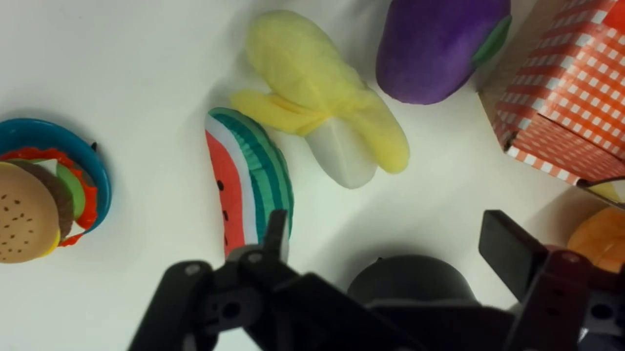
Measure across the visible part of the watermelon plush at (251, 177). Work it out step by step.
Real span ≈ 5.1 cm
Opposite edges: (216, 183), (287, 171)
Span in the image = √((287 - 216)² + (183 - 171)²) = 72 px
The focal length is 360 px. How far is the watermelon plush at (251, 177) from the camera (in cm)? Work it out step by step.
Depth = focal length · real span / span in the image = 360 · 5.1 / 72 = 25.5 cm
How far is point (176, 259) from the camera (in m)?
0.312
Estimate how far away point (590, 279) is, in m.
0.106
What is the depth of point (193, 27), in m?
0.243
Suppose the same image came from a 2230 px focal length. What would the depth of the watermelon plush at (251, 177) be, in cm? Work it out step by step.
Depth = focal length · real span / span in the image = 2230 · 5.1 / 72 = 158.0 cm
